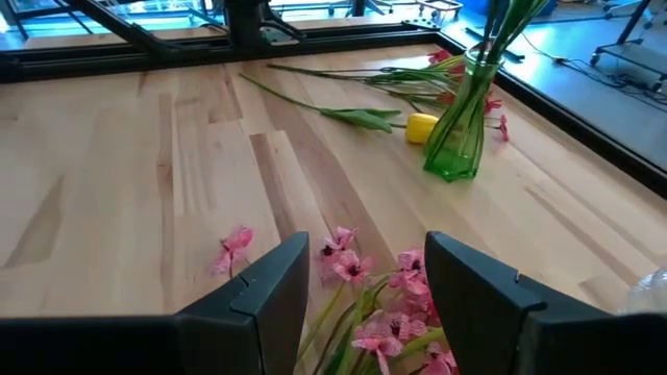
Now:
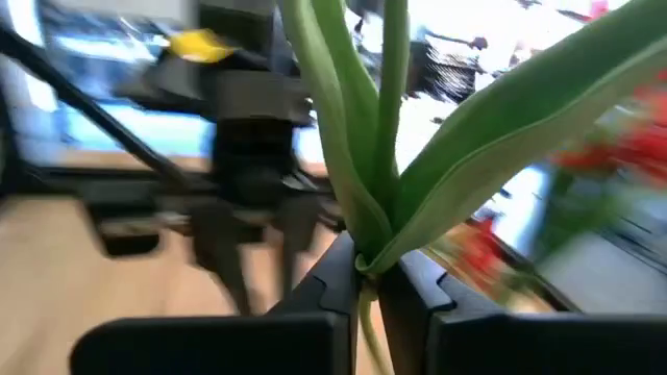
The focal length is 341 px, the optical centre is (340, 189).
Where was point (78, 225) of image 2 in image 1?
[68, 102]
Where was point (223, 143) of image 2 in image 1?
moved
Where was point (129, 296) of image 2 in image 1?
[134, 150]
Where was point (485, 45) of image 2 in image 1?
out of view
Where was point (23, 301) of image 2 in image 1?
[37, 163]
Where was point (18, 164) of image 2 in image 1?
out of view
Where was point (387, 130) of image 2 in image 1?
moved
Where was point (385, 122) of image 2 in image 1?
moved
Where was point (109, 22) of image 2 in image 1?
out of view
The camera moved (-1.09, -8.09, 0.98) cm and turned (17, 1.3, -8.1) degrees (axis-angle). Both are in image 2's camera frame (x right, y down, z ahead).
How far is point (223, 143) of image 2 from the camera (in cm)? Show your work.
Same point in image 1: it moved, so can't triangulate
Estimated depth ≈ 20.2 cm
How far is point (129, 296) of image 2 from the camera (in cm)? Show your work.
Same point in image 1: (134, 150)
Lens distortion: small
Corrected for the turn = (134, 150) rotated by (-17, -1.3, 8.1) degrees = (124, 222)
Parallax in y = 222 - 296 = -74 px
Pixels from centre = 222 - 189 = 33 px
Depth = (focal length × move down - pixels from centre × move ahead) / parallax = (341 × (-8.09) - 33 × 0.98) / (-74) = (-2758.69 - 32.34) / (-74) = -2791.03 / (-74) = 37.7 cm
